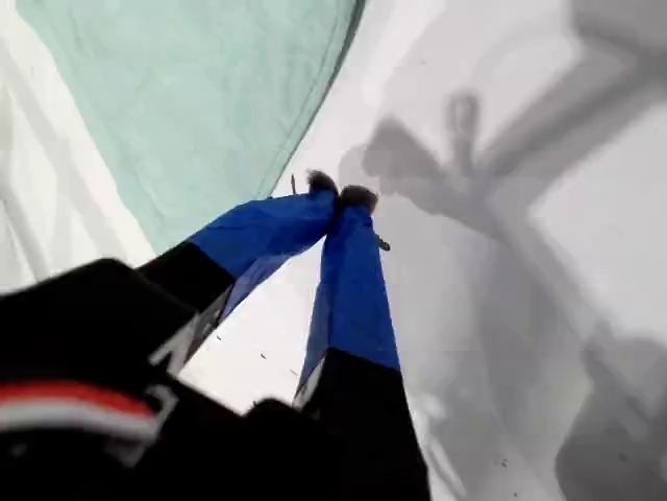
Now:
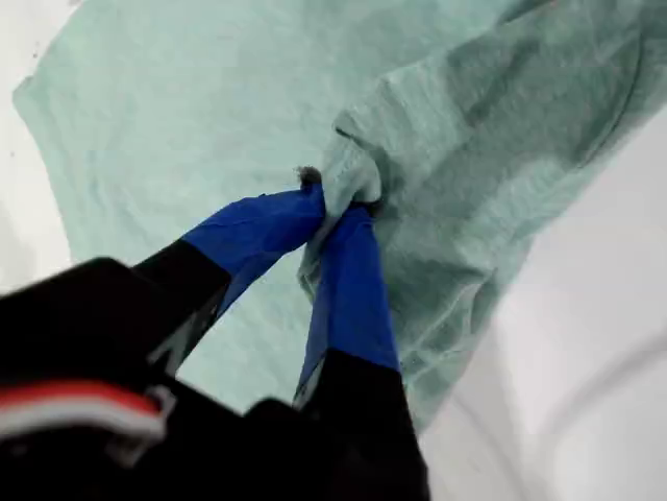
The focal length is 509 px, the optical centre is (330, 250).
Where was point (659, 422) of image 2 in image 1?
out of view
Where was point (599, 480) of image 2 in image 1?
out of view
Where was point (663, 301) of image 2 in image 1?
out of view
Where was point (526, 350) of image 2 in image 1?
out of view
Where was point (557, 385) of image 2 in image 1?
out of view
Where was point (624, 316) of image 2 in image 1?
out of view
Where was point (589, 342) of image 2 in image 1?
out of view
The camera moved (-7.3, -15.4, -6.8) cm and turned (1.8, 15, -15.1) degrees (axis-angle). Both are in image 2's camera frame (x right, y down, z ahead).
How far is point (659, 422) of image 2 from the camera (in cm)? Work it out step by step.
Match in image 1: out of view, so can't triangulate
Depth ≈ 16.3 cm
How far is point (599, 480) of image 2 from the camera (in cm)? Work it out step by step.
Match in image 1: out of view, so can't triangulate
Depth ≈ 17.2 cm
